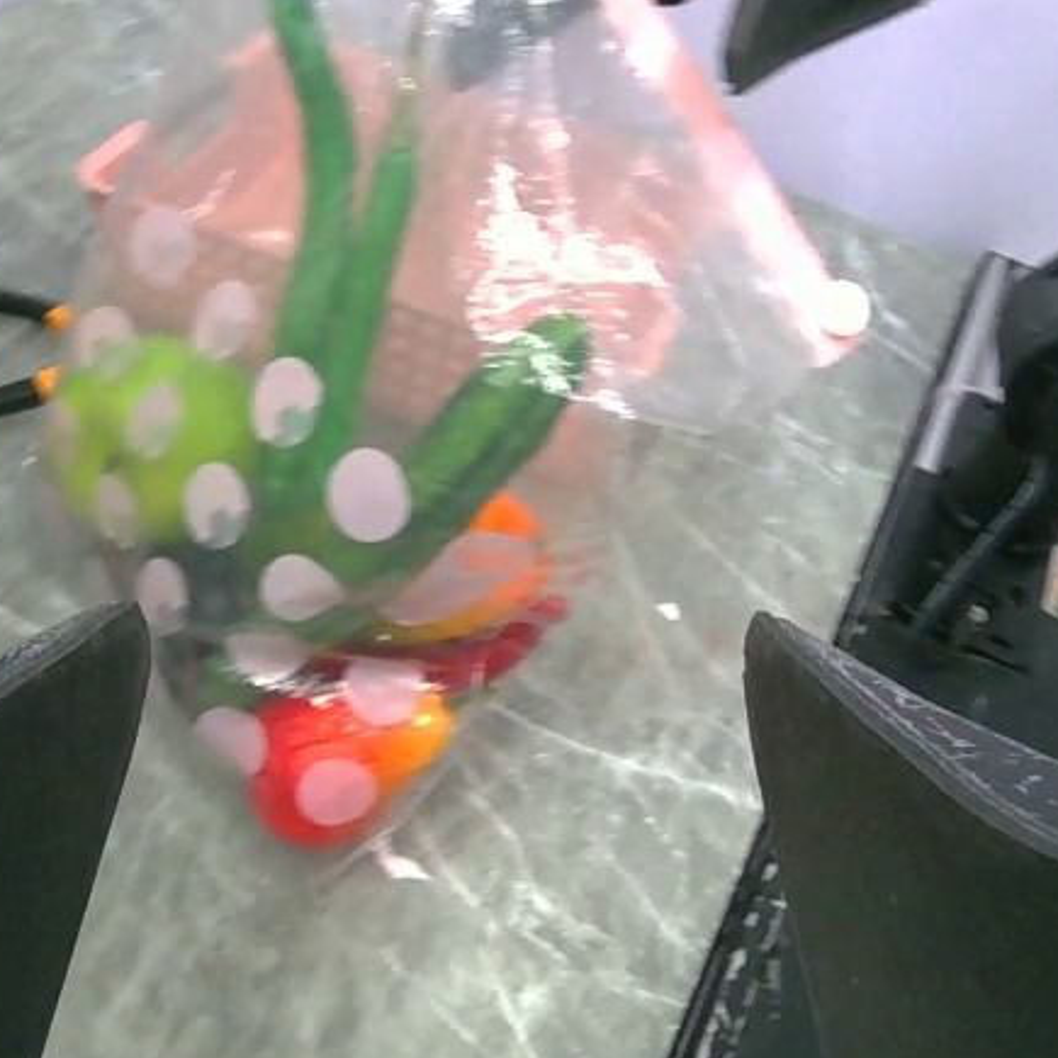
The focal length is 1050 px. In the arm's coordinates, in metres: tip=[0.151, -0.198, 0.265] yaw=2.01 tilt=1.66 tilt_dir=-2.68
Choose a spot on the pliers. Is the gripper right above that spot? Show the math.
Pliers: at (20, 395)
Going straight down, the gripper lands: below the image
Error right in the image ≈ -0.185 m
Error up in the image ≈ 0.291 m
Image right, in the arm's axes = (cos(yaw), sin(yaw)) = (cos(2.01), sin(2.01)) = (-0.425, 0.905)
Image up, in the arm's axes = (-sin(yaw), cos(yaw)) = (-0.905, -0.425)
Move = error right × image right + error up × image up = -0.185 × (-0.425, 0.905) + 0.291 × (-0.905, -0.425) = (-0.185, -0.291) m
New position = tip + move = (0.151, -0.198) + (-0.185, -0.291) = (-0.034, -0.489) m
Distance to move = √((-0.185)² + (-0.291)²) = 0.345 m
Lined up (within 0.02 m)? 0.345 ≥ 0.02, so no
